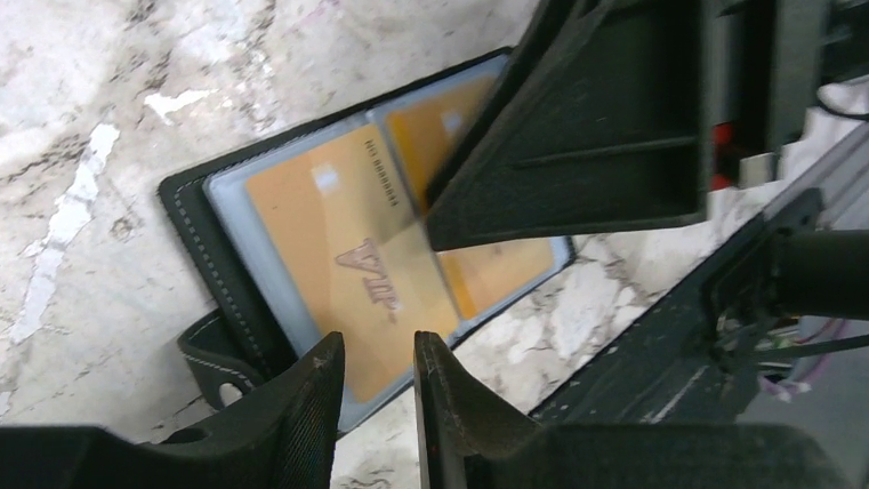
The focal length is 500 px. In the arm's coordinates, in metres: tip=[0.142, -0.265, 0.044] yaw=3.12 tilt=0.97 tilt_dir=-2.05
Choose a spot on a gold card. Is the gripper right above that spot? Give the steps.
Gold card: pixel (337, 246)
Where the gripper would land: (328, 328)
Error right in the image ≈ -0.002 m
Error up in the image ≈ 0.029 m
Image right, in the arm's axes = (cos(yaw), sin(yaw)) = (cos(3.12), sin(3.12)) = (-1.000, 0.022)
Image up, in the arm's axes = (-sin(yaw), cos(yaw)) = (-0.022, -1.000)
Move = error right × image right + error up × image up = -0.002 × (-1.000, 0.022) + 0.029 × (-0.022, -1.000) = (0.001, -0.029) m
Goal = tip + move = (0.142, -0.265) + (0.001, -0.029) = (0.143, -0.294) m
Distance to move = √(0.001² + (-0.029)²) = 0.029 m
Lined up (within 0.02 m)? 0.029 ≥ 0.02, so no
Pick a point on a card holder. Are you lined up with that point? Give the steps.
Card holder: pixel (198, 227)
Where the gripper would land: (328, 328)
Error right in the image ≈ -0.045 m
Error up in the image ≈ 0.034 m
Image right, in the arm's axes = (cos(yaw), sin(yaw)) = (cos(3.12), sin(3.12)) = (-1.000, 0.022)
Image up, in the arm's axes = (-sin(yaw), cos(yaw)) = (-0.022, -1.000)
Move = error right × image right + error up × image up = -0.045 × (-1.000, 0.022) + 0.034 × (-0.022, -1.000) = (0.044, -0.035) m
Goal = tip + move = (0.142, -0.265) + (0.044, -0.035) = (0.186, -0.300) m
Distance to move = √(0.044² + (-0.035)²) = 0.056 m
Lined up (within 0.02 m)? 0.056 ≥ 0.02, so no
